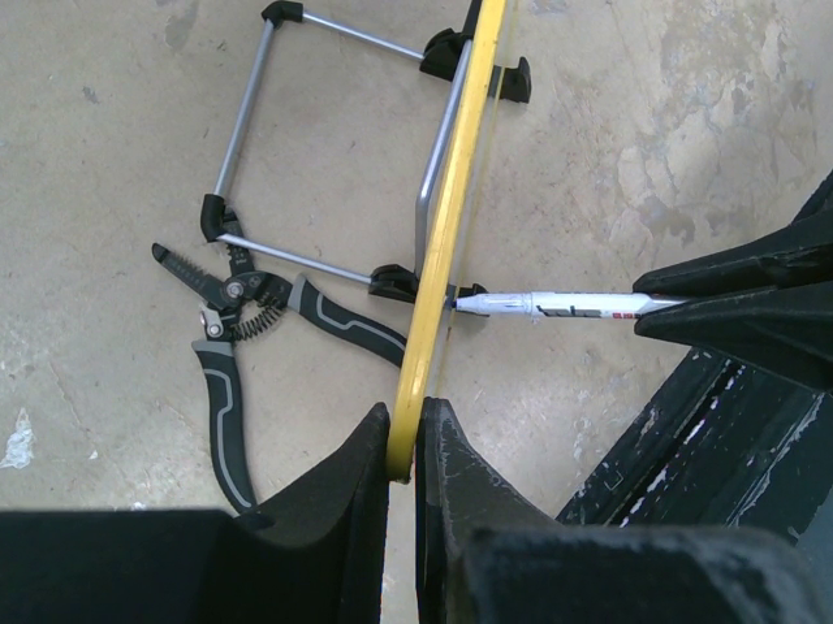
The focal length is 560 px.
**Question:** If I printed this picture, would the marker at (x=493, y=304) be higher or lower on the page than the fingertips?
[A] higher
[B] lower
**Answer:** [A]

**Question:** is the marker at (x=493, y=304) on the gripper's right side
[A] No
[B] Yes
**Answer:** [B]

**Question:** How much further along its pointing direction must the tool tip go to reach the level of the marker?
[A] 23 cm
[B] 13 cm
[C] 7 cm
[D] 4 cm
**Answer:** [C]

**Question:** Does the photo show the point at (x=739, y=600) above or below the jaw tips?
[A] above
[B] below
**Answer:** [B]

